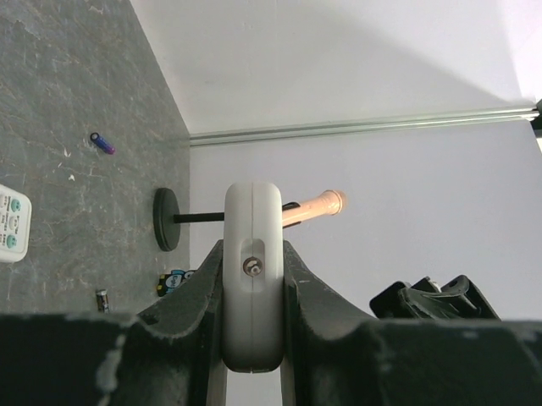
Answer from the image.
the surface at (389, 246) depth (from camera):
89.5 centimeters.
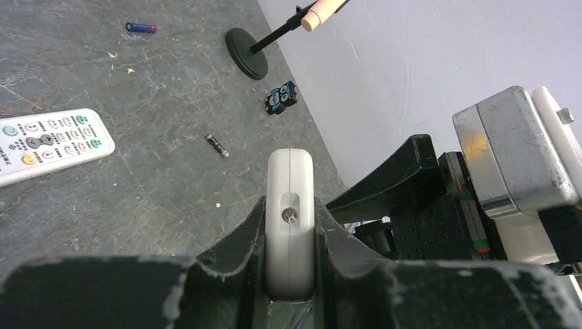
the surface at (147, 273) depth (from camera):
3.4 centimeters.
